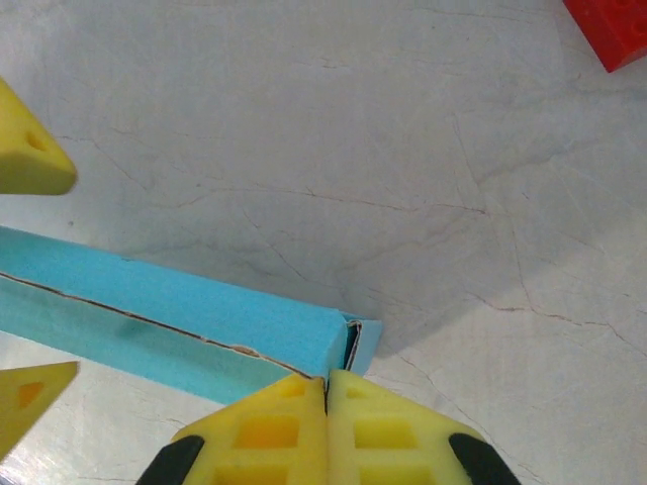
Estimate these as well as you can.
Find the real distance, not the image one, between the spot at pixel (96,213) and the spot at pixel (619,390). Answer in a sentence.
The 3D distance between the spot at pixel (96,213) and the spot at pixel (619,390) comes to 32.4 cm.
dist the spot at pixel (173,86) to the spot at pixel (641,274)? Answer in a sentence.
The vector from the spot at pixel (173,86) to the spot at pixel (641,274) has a length of 29.5 cm.
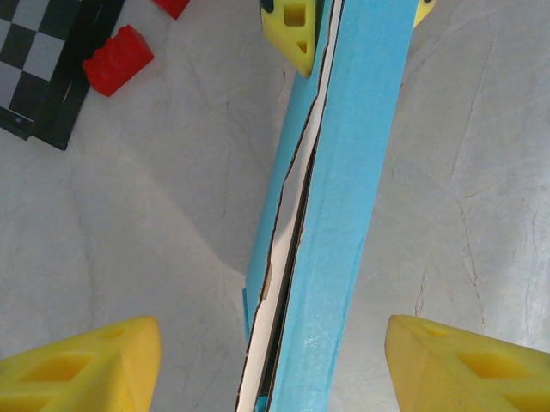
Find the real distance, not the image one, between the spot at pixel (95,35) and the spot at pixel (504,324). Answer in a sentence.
The 3D distance between the spot at pixel (95,35) and the spot at pixel (504,324) comes to 42.2 cm.
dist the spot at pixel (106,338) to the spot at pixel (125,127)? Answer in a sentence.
The vector from the spot at pixel (106,338) to the spot at pixel (125,127) has a length of 29.3 cm.
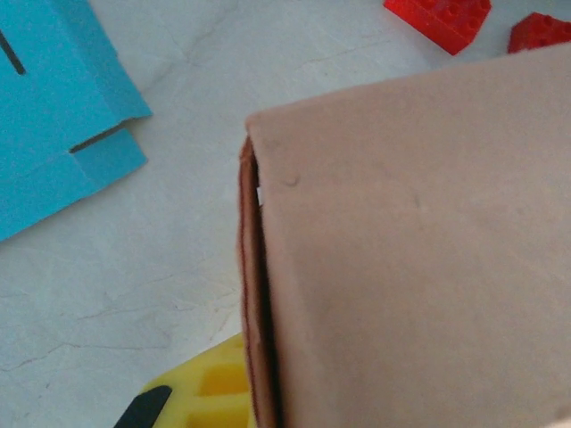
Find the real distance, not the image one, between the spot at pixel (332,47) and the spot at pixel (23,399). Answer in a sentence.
The 3D distance between the spot at pixel (332,47) and the spot at pixel (23,399) comes to 29.2 cm.
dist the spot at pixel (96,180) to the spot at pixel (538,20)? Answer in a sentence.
The vector from the spot at pixel (96,180) to the spot at pixel (538,20) has a length of 30.5 cm.
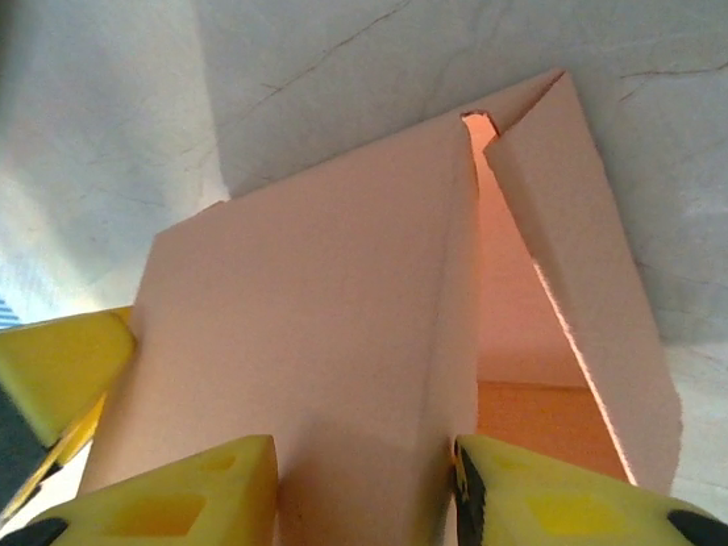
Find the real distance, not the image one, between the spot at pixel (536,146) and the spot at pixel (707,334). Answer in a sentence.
The 3D distance between the spot at pixel (536,146) and the spot at pixel (707,334) comes to 8.3 cm.
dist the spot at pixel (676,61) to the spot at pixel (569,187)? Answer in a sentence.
The vector from the spot at pixel (676,61) to the spot at pixel (569,187) has a length of 3.4 cm.
